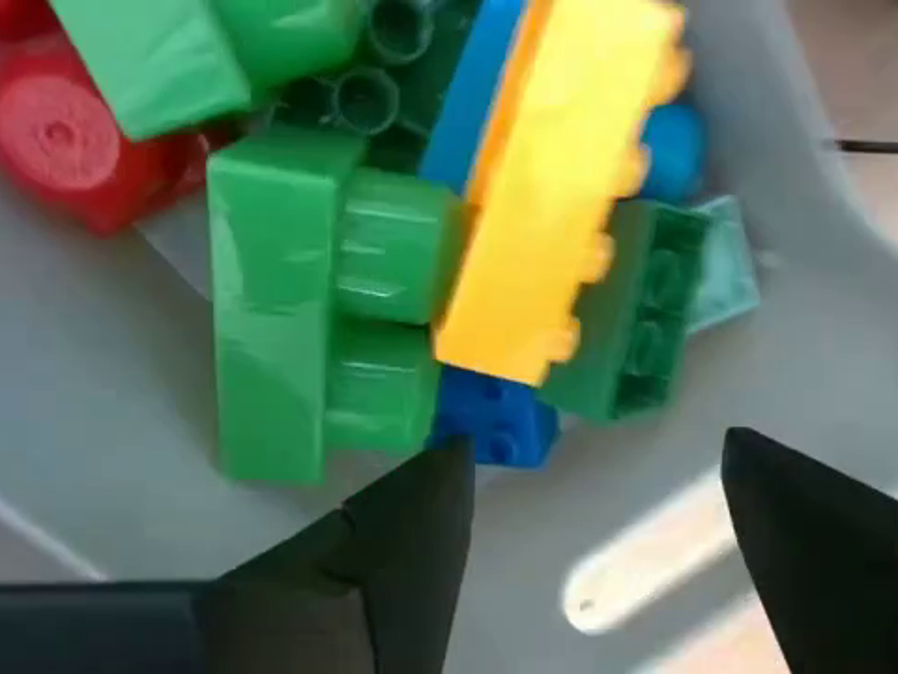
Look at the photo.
(1) If you reflected this image in a mirror held along its side edge, would the reflection show the yellow block @ (558, 178) to the left or right of the red block @ (58, 135)?
Solution: left
(2) Between saying the red block @ (58, 135) is on the photo's right and saying it is on the photo's left, which is accurate, the first or the second?
Solution: the second
